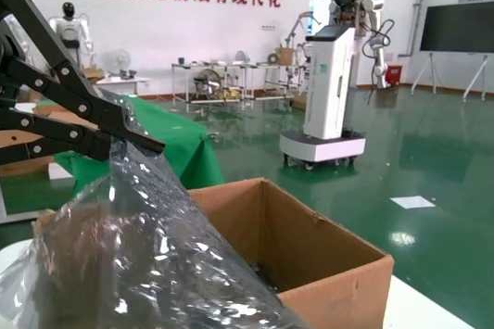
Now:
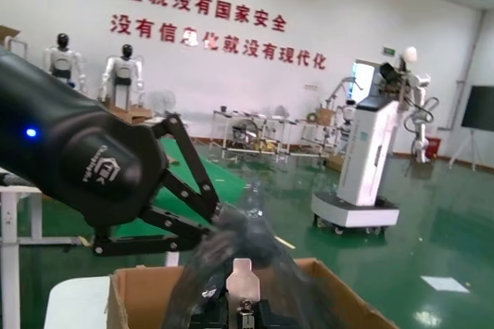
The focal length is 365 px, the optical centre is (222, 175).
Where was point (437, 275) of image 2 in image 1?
[406, 195]
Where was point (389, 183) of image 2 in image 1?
[355, 114]
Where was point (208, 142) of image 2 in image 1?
[170, 98]
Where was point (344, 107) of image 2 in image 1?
[304, 45]
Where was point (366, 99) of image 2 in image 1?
[322, 30]
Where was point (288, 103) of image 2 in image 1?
[248, 47]
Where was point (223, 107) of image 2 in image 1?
[181, 58]
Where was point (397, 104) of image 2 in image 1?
[353, 30]
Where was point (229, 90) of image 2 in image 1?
[185, 41]
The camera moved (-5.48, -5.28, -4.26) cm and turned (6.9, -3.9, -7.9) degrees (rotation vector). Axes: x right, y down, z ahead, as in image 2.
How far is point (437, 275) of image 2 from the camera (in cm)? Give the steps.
Same point in image 1: (406, 195)
Lens distortion: small
With the camera's turn undone = (406, 195) rotated by (-6.9, 3.9, 7.9) degrees = (434, 270)
Shift in y = 270 - 275 = -5 px, too small to triangulate
Depth ~ 261.5 cm
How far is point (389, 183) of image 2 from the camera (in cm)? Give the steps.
Same point in image 1: (355, 114)
Lens distortion: small
With the camera's turn undone = (355, 114) rotated by (-6.9, 3.9, 7.9) degrees = (387, 178)
Shift in y = 178 - 183 = -5 px, too small to triangulate
Depth ~ 553.3 cm
